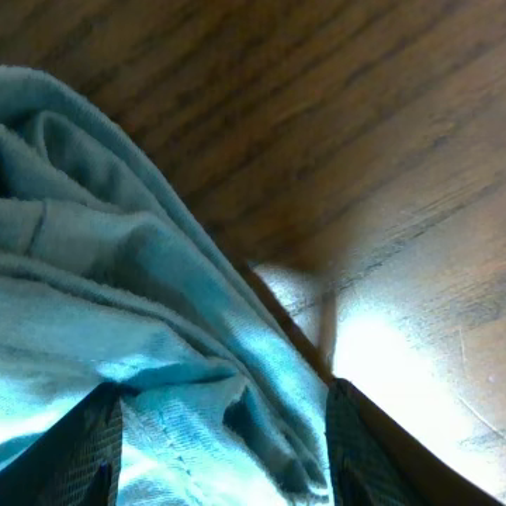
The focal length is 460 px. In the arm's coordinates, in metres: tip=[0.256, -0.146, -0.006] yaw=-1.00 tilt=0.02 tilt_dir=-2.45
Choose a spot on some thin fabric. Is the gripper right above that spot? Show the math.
Thin fabric: pixel (7, 276)
Where the gripper would land: (219, 418)
Offset right in the picture ≈ -0.035 m
Offset up in the picture ≈ 0.036 m
Picture right, in the arm's axes = (cos(yaw), sin(yaw)) = (cos(-1.00), sin(-1.00)) = (0.540, -0.841)
Picture up, in the arm's axes = (-sin(yaw), cos(yaw)) = (0.841, 0.540)
Move = offset right * picture right + offset up * picture up = -0.035 * (0.540, -0.841) + 0.036 * (0.841, 0.540) = (0.011, 0.049) m
New position = tip + move = (0.256, -0.146) + (0.011, 0.049) = (0.267, -0.097) m
Length of the move = sqrt(0.011^2 + 0.049^2) = 0.050 m
Lined up (within 0.02 m)? 0.050 >= 0.02, so no
